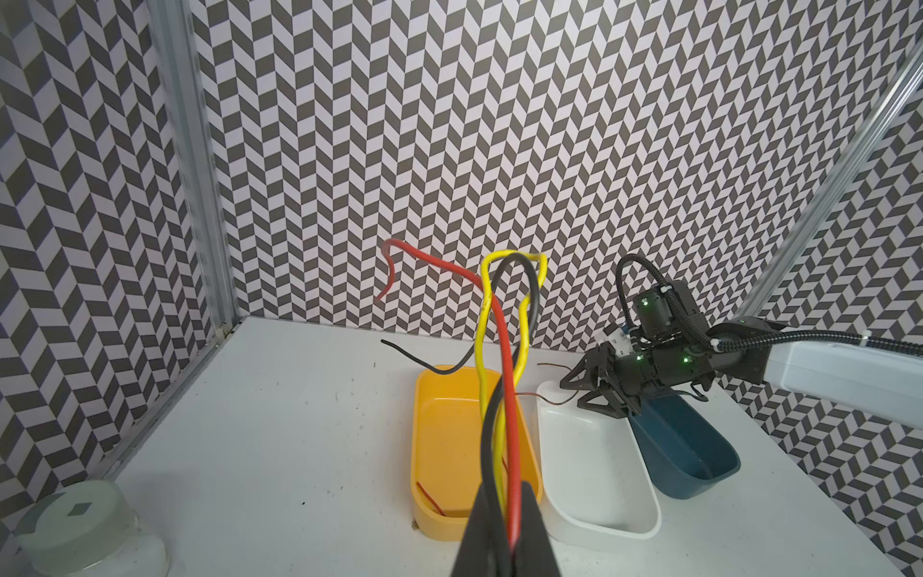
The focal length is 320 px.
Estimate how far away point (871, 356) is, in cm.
31.1
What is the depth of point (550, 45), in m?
0.526
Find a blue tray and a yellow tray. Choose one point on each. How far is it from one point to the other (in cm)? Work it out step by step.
Blue tray: pixel (690, 457), depth ~ 60.9 cm
Yellow tray: pixel (447, 415), depth ~ 56.3 cm
Gap across the image ~ 45.5 cm
Depth gap = 60.9 - 56.3 = 4.6 cm
Distance = sqrt(gap across the image**2 + depth gap**2) = sqrt(45.5**2 + 4.6**2) = 45.7 cm
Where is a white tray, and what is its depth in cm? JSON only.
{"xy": [601, 506], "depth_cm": 49.0}
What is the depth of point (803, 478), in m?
0.656
